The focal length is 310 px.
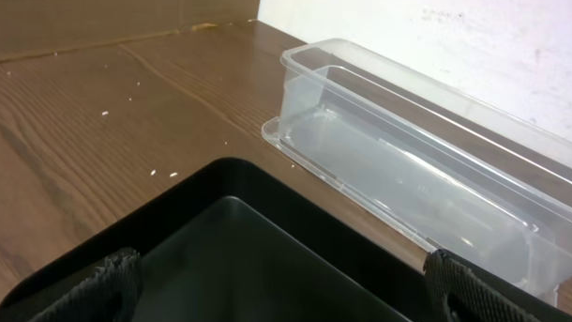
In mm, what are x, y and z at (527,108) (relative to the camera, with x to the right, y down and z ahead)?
(376, -82, 471)

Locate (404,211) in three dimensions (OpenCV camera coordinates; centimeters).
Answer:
(11.8, 5.0, 30.4)

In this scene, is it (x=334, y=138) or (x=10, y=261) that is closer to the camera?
(x=10, y=261)

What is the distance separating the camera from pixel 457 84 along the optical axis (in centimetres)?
51.0

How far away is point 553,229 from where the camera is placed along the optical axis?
22.4 centimetres

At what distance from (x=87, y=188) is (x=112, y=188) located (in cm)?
1.9

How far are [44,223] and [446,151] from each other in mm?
318

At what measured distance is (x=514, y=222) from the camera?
300mm

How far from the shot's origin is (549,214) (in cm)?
22.0

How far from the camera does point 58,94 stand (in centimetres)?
35.0

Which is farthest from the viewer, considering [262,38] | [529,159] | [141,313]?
[262,38]

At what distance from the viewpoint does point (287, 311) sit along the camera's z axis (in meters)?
0.216

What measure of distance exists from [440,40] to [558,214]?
372mm

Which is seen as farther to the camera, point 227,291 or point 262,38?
point 262,38

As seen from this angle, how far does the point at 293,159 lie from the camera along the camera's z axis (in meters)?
0.342

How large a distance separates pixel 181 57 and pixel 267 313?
0.407 meters

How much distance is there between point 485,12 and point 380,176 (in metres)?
0.344

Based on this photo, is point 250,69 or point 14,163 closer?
point 14,163

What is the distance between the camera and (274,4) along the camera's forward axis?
63.7cm

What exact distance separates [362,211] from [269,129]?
5.58 inches

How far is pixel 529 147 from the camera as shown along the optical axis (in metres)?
0.312

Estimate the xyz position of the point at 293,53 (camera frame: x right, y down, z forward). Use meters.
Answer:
(0.008, -0.108, 0.307)

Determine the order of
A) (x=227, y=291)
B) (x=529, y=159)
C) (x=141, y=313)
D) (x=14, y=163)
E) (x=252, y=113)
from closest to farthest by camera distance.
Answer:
(x=141, y=313)
(x=227, y=291)
(x=14, y=163)
(x=529, y=159)
(x=252, y=113)
